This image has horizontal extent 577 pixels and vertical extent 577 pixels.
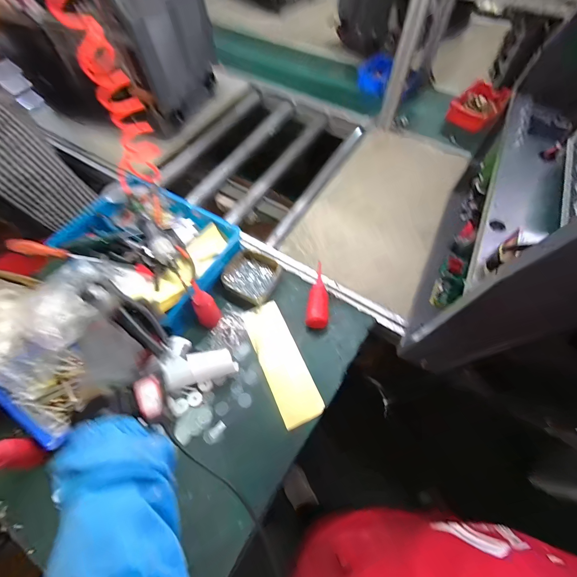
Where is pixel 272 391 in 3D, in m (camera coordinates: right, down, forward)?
(-0.033, 0.210, 0.582)

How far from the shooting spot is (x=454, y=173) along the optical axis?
84.5cm

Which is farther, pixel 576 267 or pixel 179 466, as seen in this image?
pixel 179 466

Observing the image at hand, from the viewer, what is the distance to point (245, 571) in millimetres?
466

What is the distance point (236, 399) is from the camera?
0.579 m

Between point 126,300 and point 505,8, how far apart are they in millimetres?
1776

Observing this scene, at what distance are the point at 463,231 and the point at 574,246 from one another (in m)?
0.498

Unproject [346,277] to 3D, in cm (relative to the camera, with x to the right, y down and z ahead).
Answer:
(15.0, -2.9, 73.9)

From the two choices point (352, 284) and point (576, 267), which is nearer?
point (576, 267)

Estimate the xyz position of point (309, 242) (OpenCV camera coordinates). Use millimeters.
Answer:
(55, -122, 763)

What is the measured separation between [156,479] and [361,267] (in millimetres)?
616

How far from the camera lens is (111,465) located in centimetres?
27.6

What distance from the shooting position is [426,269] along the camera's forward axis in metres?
0.720

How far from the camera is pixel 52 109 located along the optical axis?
1109mm

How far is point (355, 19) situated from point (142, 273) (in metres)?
1.308

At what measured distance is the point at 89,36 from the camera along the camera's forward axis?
0.624 metres

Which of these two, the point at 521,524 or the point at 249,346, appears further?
the point at 521,524

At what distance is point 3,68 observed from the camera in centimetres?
109.7

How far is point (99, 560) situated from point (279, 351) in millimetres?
423

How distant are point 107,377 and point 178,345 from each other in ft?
0.829

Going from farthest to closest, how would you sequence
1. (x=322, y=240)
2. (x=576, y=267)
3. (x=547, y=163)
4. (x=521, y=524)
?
(x=521, y=524), (x=322, y=240), (x=547, y=163), (x=576, y=267)

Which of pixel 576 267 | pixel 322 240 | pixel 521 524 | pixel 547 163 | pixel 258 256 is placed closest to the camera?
pixel 576 267

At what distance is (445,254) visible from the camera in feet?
2.340
